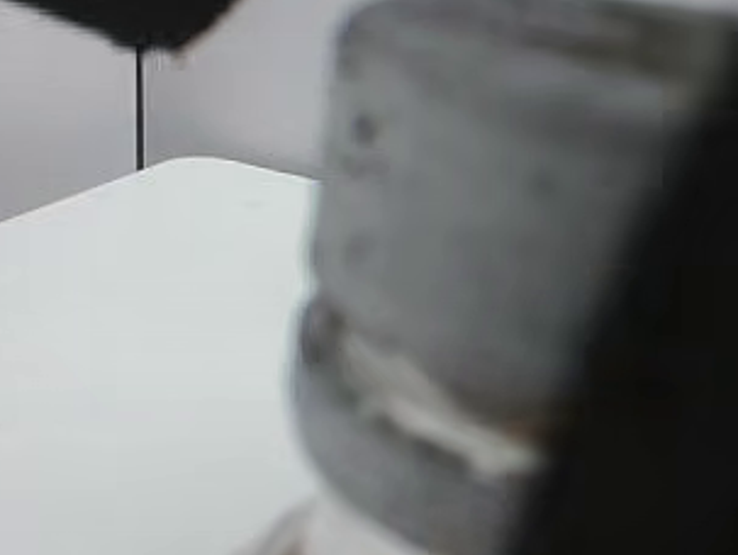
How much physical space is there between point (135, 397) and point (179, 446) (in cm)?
3.8

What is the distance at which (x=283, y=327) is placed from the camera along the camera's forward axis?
1.669ft

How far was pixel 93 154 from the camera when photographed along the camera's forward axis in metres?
0.760

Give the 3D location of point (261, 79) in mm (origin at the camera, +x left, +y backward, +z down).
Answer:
(64, -729, -118)

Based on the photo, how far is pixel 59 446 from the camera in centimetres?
40.6

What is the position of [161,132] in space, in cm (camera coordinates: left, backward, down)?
(13.1, -77.6, -9.2)

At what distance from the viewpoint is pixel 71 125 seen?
0.739m

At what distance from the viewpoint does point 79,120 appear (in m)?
0.743

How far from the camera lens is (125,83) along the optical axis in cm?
76.5

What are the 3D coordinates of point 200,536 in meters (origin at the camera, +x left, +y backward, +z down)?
(0.051, -0.363, 0.079)

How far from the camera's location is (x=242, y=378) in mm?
463

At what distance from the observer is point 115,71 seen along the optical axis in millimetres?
754

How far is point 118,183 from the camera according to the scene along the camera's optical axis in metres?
0.663
